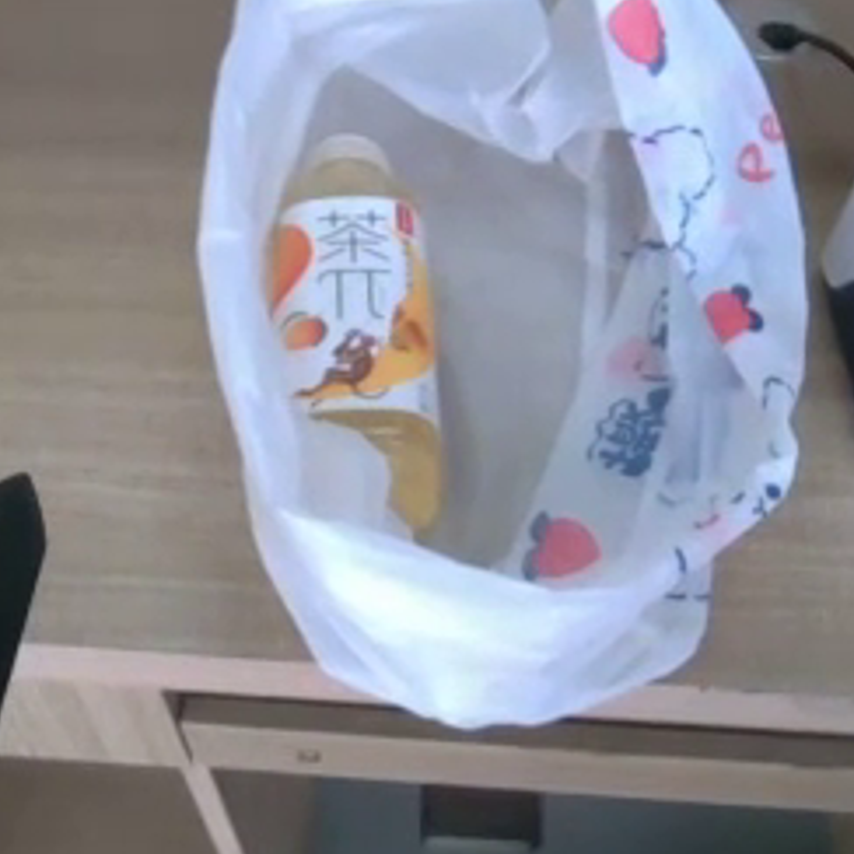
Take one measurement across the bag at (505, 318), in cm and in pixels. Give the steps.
Physical size ≈ 21.1 cm
Opposite edges: (208, 318), (803, 318)
Apparent size = 803 - 208 = 595 px
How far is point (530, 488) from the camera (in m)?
0.443
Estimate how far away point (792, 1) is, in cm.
63.5
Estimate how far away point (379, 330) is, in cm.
41.5
